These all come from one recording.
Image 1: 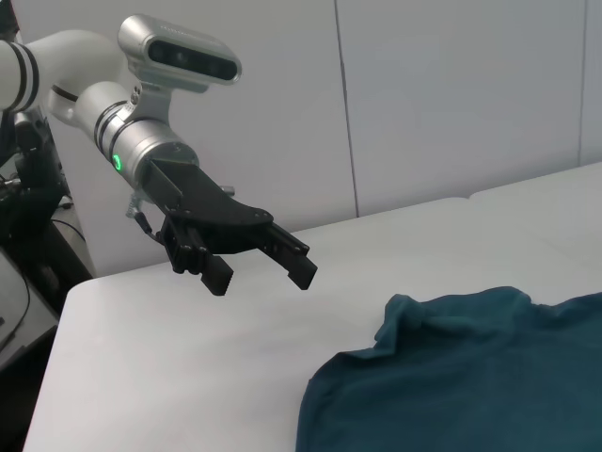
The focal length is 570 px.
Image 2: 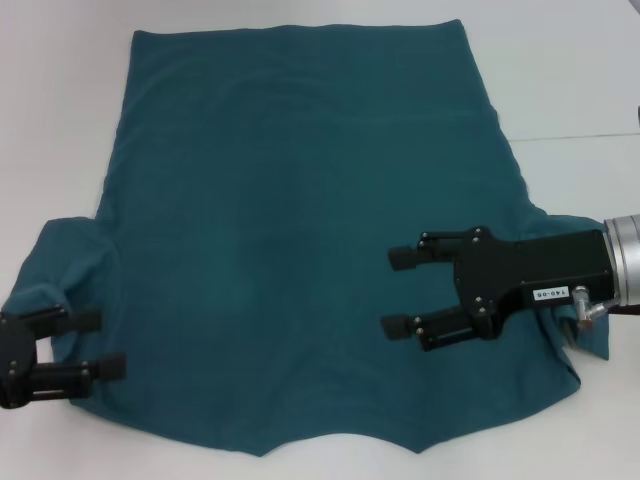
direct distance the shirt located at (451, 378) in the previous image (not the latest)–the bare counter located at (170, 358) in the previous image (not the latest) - 278 millimetres
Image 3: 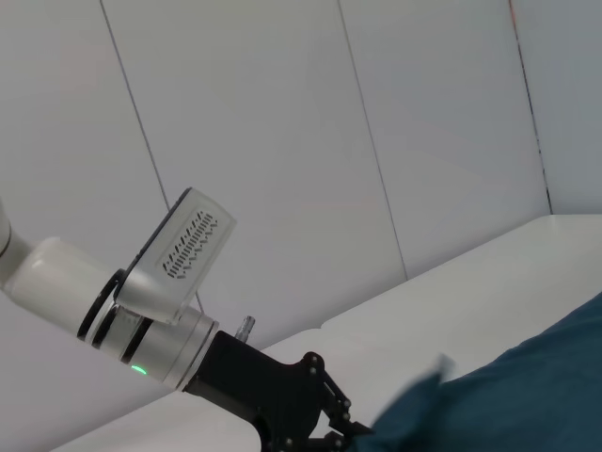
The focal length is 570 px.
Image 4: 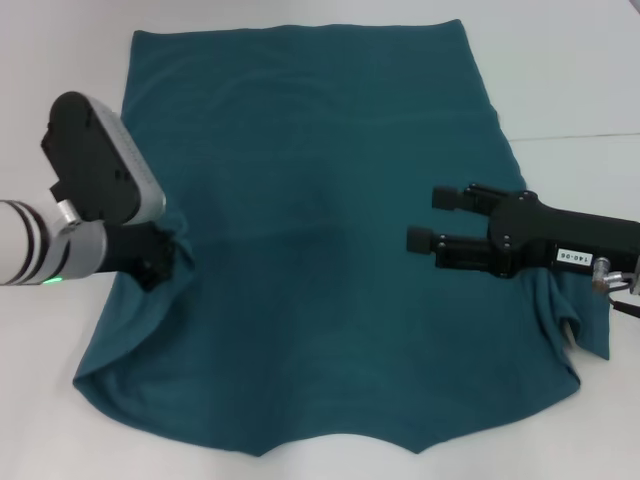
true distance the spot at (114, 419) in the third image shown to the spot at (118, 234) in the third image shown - 257 millimetres
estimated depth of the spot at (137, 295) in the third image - 387 millimetres
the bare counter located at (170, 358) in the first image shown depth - 580 millimetres
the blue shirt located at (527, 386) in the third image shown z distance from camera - 575 millimetres
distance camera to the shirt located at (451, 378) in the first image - 487 millimetres
